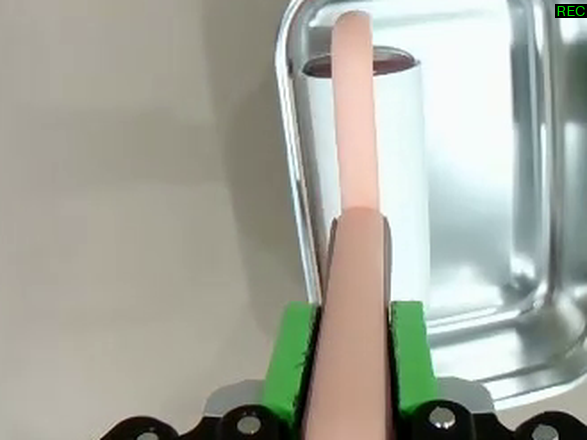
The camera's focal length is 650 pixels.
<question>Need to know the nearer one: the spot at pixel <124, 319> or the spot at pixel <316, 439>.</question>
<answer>The spot at pixel <316, 439></answer>
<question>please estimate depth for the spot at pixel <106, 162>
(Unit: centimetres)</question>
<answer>26.9 centimeters</answer>
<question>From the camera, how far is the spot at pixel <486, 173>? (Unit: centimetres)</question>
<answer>27.9 centimeters</answer>
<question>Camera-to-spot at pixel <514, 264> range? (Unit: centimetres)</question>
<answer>29.7 centimeters</answer>
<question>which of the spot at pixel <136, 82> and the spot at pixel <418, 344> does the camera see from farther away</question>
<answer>The spot at pixel <136, 82></answer>
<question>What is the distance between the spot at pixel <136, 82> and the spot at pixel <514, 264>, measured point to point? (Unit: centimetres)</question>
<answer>19.2 centimeters</answer>
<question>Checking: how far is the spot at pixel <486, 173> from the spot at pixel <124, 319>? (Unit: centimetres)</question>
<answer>17.9 centimeters</answer>
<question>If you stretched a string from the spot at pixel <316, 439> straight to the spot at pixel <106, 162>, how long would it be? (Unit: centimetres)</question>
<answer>19.0 centimeters</answer>
